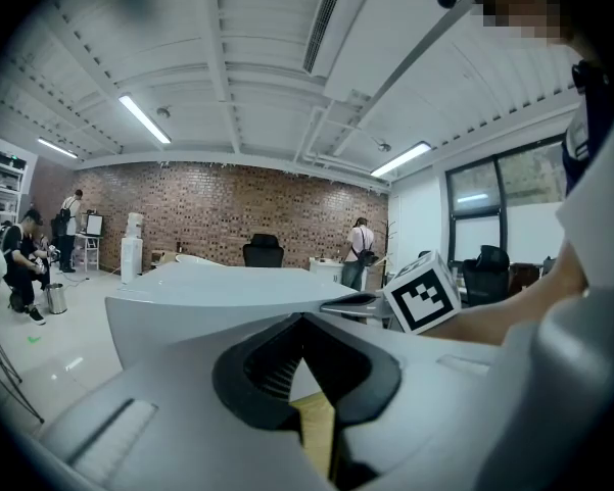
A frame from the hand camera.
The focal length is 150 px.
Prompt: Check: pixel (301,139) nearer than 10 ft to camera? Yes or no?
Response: yes

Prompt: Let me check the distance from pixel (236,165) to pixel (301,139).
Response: 4.7 ft

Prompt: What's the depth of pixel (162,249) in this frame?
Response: 7.6 ft

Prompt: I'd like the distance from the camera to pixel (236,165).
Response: 8.6 ft

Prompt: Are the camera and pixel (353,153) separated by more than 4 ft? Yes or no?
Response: yes

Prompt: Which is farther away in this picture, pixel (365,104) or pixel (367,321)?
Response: pixel (365,104)

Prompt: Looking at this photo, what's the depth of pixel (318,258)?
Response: 9.9 ft

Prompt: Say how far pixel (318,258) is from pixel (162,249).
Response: 10.0 ft

